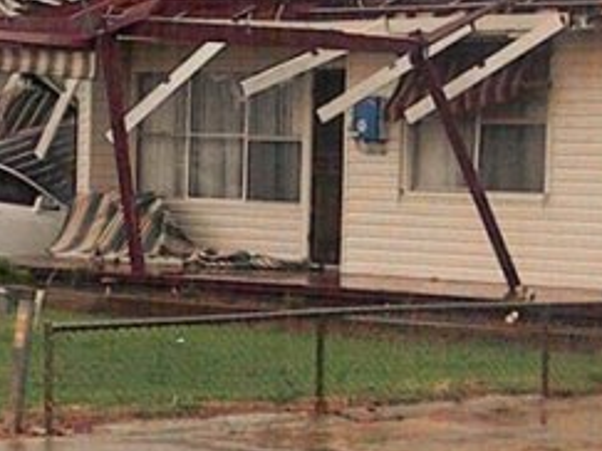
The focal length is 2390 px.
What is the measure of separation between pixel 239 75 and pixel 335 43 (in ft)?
15.0

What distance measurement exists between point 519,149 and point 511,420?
8.81 m

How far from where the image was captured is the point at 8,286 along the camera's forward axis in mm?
25545

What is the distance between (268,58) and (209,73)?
46.9 inches

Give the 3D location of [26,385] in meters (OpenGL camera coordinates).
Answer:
(-1.79, -1.04, -15.54)

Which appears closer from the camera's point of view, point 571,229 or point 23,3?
point 571,229

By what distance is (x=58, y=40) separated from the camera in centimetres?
2416

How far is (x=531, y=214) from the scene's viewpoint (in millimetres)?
24937

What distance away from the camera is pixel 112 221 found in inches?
1120

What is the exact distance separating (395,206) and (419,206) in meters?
0.36

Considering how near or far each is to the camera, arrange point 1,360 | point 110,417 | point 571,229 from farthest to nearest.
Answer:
1. point 571,229
2. point 1,360
3. point 110,417

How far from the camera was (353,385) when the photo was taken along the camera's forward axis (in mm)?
18205

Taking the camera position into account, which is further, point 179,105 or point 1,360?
point 179,105

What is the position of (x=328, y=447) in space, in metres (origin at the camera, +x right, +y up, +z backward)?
(0.17, -1.39, -15.00)

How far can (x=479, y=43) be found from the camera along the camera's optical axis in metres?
25.3

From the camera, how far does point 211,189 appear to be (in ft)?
94.0

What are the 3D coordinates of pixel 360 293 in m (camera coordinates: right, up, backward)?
(0.58, -0.67, -23.46)

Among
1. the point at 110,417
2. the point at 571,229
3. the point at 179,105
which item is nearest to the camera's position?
the point at 110,417

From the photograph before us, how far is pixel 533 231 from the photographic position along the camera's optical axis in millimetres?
24907

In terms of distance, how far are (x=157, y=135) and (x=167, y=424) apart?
13577mm

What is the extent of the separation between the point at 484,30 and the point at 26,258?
6652 millimetres

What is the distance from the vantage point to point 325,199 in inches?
1086

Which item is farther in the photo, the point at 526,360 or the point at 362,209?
the point at 362,209
